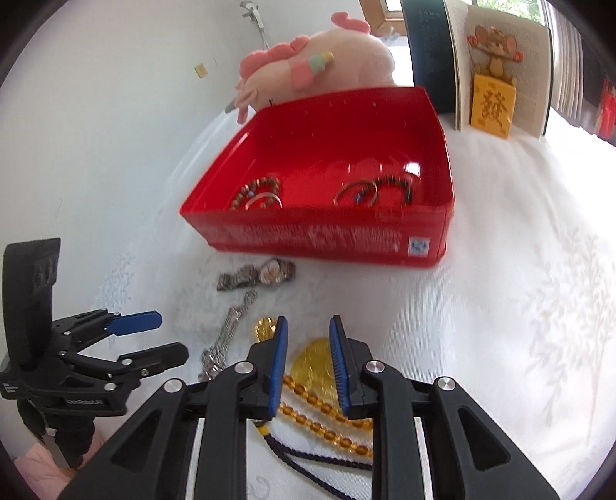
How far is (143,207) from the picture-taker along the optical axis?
454mm

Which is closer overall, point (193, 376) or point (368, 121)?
point (193, 376)

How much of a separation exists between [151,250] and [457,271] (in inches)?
16.60

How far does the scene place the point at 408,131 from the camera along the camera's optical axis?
271 millimetres

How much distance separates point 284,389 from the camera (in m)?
0.160

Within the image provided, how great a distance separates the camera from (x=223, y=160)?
266 millimetres

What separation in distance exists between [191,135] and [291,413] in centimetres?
144.0

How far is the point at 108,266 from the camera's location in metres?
0.388

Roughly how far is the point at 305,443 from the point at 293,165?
1.031ft

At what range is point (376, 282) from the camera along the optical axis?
0.600 feet

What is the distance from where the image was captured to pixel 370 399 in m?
0.065

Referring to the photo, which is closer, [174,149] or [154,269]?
[154,269]

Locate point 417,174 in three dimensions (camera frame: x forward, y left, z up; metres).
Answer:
(0.227, -0.121, 0.096)

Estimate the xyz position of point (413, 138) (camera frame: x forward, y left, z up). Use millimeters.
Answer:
(261, -141, 165)

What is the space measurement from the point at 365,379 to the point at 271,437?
11.8cm

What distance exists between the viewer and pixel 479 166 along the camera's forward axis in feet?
0.670

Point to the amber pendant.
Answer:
[314,369]

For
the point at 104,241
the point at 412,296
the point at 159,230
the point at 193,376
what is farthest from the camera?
the point at 104,241
